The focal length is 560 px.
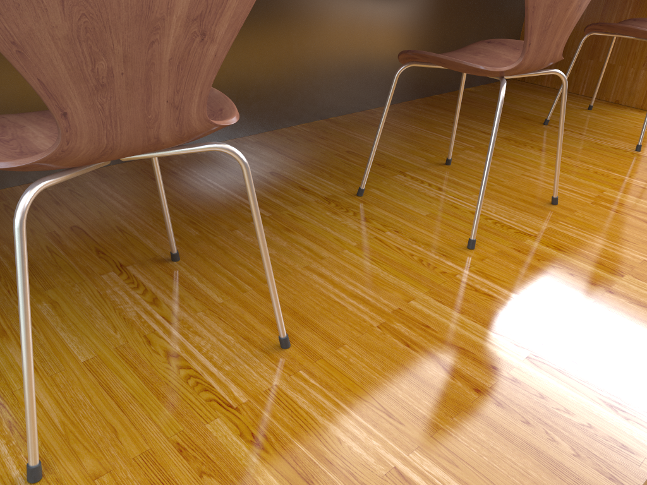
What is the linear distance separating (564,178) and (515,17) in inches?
54.5

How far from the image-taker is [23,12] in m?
0.51

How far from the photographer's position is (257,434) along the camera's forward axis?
31.1 inches

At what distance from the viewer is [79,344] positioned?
0.93 metres

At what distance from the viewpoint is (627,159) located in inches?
76.1

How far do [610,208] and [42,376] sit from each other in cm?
145

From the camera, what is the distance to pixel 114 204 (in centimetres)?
140

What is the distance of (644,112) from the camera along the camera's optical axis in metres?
2.51

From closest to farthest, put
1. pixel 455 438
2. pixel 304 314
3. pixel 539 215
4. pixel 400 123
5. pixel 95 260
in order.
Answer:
pixel 455 438 < pixel 304 314 < pixel 95 260 < pixel 539 215 < pixel 400 123

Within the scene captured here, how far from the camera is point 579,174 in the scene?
1774mm

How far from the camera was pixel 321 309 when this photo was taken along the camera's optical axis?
106 centimetres

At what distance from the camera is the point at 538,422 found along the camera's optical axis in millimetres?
842

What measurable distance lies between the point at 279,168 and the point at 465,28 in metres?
1.36

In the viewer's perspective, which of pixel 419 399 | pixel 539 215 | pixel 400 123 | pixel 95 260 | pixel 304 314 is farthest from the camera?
pixel 400 123

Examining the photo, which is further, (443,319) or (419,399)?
(443,319)

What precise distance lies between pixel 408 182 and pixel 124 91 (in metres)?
1.12

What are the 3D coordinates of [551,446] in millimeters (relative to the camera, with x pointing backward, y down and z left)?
(-804, 293, -328)

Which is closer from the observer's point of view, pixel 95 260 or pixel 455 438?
pixel 455 438

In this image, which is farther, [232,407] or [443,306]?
[443,306]

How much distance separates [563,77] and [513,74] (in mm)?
207

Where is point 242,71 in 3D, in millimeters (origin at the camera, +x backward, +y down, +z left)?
(-1792, -547, 258)

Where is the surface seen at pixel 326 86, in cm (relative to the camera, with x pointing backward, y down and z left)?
(-207, -58, -1)

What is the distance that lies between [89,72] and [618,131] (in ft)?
7.20
